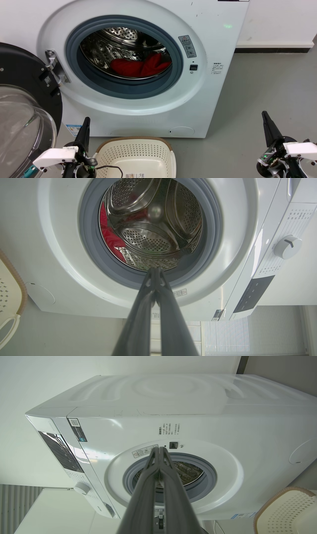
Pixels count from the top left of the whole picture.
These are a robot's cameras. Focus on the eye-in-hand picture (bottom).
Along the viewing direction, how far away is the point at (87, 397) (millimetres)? 362 mm
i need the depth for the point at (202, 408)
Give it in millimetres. 289 mm
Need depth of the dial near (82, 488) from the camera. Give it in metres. 0.445 m
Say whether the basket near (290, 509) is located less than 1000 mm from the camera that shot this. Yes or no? Yes
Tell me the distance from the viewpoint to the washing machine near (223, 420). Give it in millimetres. 272 mm
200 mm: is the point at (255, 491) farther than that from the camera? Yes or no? Yes
